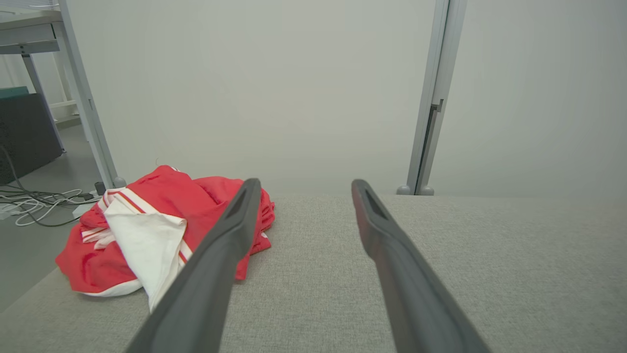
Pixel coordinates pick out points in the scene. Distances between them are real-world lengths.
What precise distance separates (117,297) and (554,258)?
0.513 m

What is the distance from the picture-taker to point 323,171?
2.419ft

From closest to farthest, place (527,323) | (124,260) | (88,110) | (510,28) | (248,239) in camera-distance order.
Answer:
1. (248,239)
2. (527,323)
3. (124,260)
4. (510,28)
5. (88,110)

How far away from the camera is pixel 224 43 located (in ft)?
2.008

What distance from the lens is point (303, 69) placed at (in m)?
0.624

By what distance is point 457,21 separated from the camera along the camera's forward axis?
55.4cm

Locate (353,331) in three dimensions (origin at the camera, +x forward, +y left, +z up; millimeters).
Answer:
(212, -36, -144)

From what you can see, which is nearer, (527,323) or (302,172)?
(527,323)

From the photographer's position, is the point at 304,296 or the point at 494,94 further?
the point at 494,94

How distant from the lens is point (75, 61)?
0.653 meters

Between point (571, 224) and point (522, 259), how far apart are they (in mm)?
163

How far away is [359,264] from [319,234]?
0.075 m

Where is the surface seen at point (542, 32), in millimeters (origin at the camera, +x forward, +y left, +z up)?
(541, -550, 332)

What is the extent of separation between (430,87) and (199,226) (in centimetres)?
62.9

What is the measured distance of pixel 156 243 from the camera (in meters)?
0.255

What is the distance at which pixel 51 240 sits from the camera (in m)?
0.858

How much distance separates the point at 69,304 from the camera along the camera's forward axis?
243mm

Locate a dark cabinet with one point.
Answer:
(24, 133)
